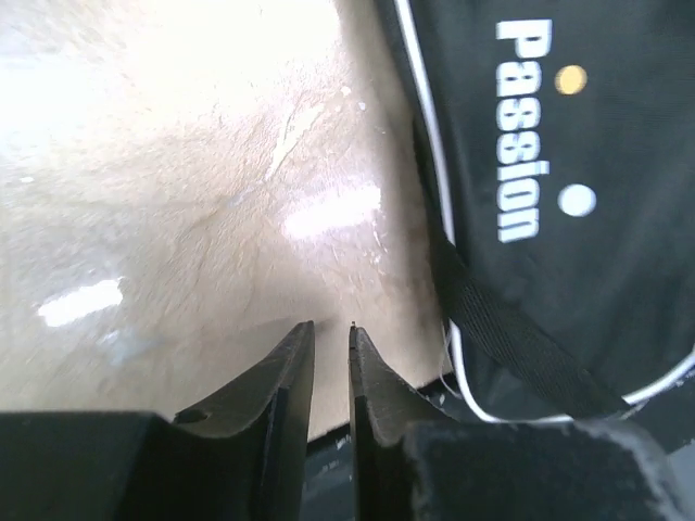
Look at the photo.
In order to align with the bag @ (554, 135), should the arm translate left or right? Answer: Aligning the TCP with the bag @ (554, 135) requires a shift to the right.
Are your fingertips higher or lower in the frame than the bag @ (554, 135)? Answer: In the frame, the fingertips appear lower than the bag @ (554, 135).
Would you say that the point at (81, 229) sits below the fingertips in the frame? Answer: No.
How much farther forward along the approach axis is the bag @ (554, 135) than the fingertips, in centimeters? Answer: In the pointing direction, the distance still to close between the jaws and the bag @ (554, 135) is 4.5 cm.
